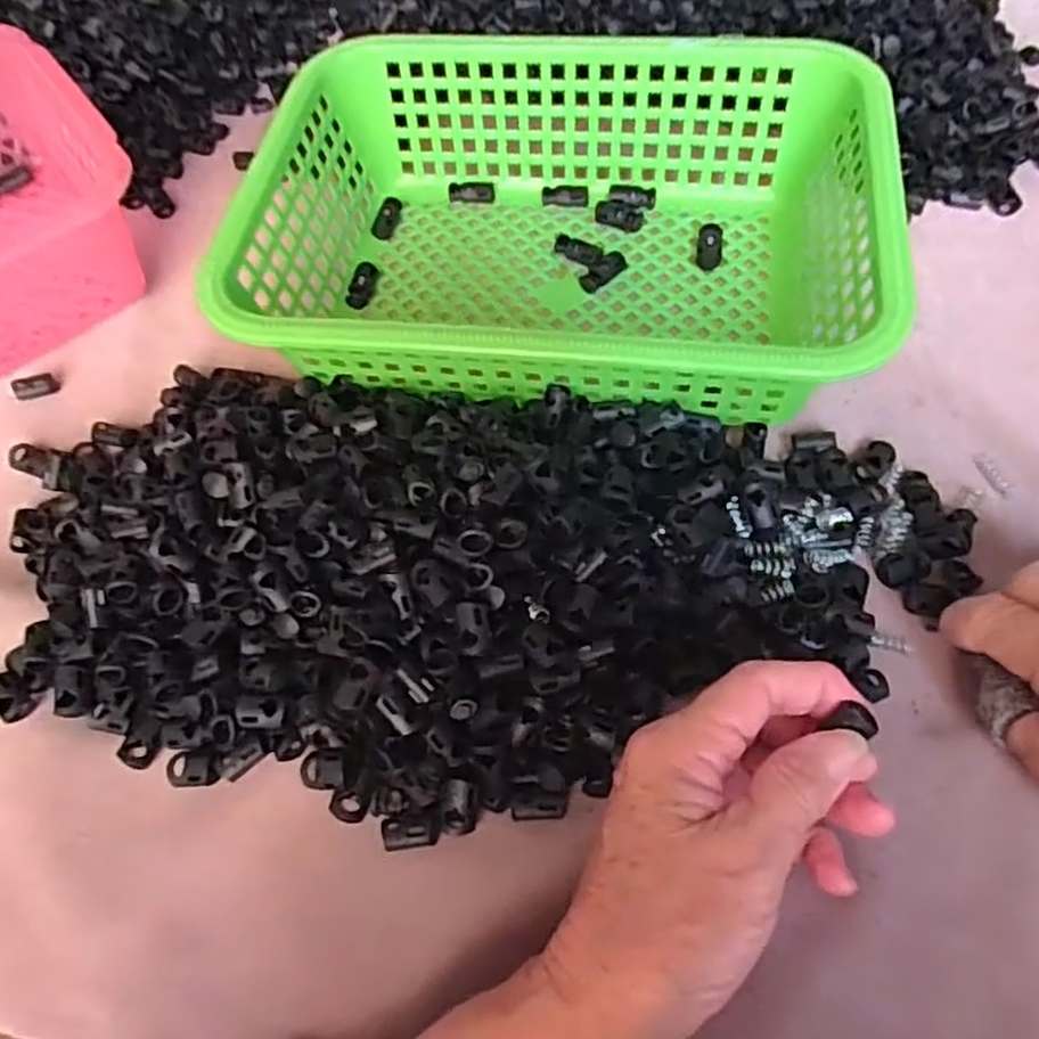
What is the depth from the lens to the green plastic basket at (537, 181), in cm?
39.0
